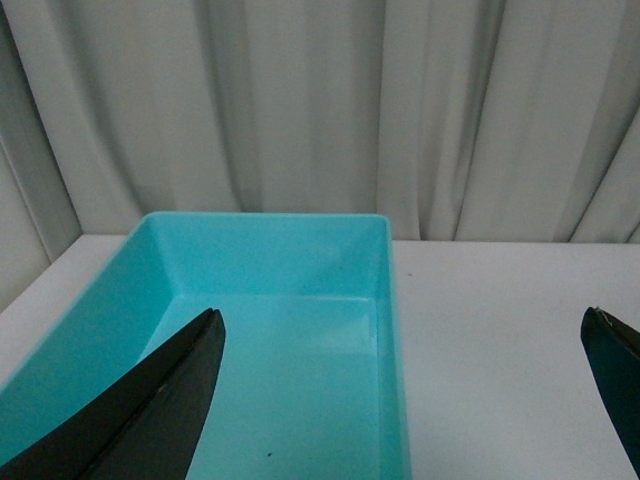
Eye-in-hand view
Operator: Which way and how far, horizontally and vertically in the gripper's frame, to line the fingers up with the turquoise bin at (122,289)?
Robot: left: 21.7 cm, down: 18.2 cm
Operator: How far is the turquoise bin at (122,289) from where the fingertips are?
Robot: 36.6 cm
